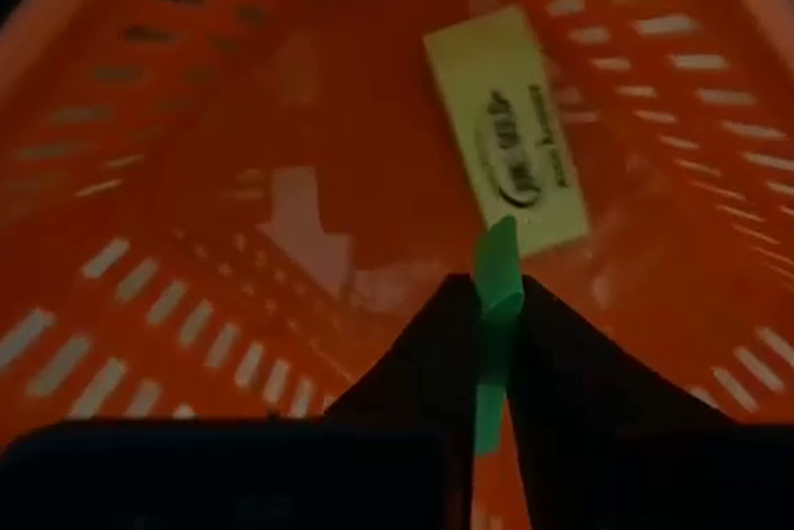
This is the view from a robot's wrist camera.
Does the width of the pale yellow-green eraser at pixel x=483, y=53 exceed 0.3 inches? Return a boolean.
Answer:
true
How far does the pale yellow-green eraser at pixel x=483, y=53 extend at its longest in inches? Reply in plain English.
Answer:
1.9 inches, roughly.
